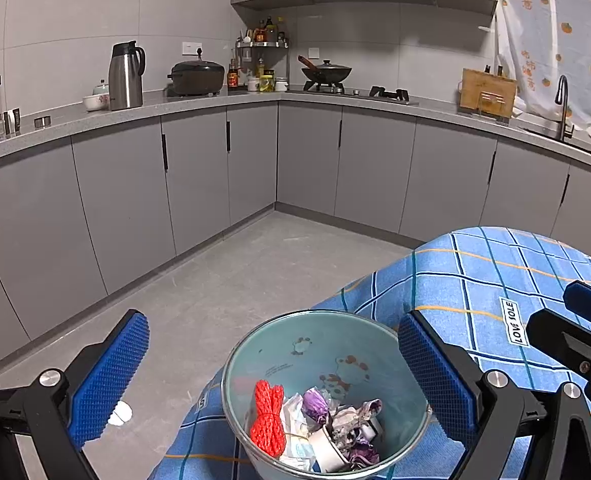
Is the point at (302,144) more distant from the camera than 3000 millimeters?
no

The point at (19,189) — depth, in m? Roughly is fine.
The point at (19,189) sits about 0.67 meters away.

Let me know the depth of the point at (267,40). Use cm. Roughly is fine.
Approximately 196 centimeters.

